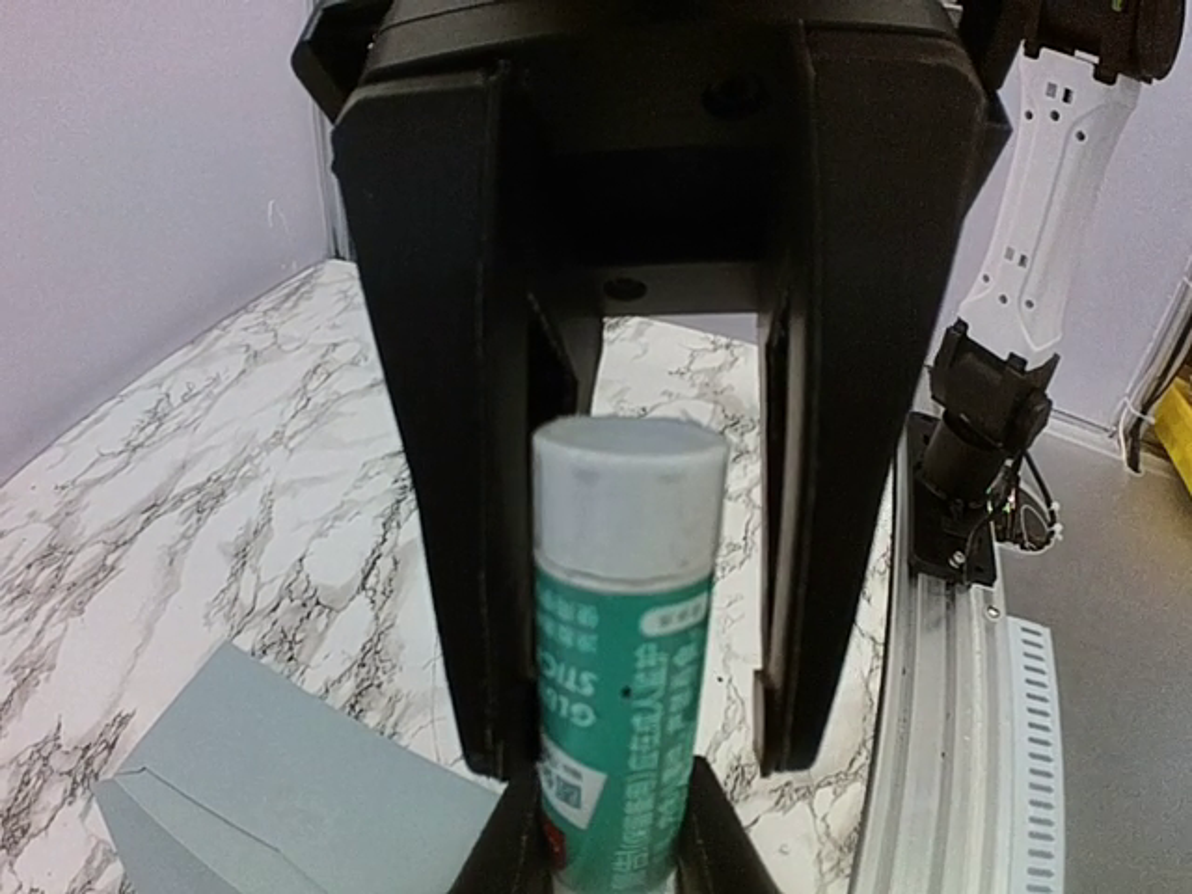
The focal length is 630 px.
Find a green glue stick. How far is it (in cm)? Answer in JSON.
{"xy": [626, 488], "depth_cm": 5.4}
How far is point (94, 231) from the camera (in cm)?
44.5
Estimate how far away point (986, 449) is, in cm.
39.1
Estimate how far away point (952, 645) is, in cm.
34.6
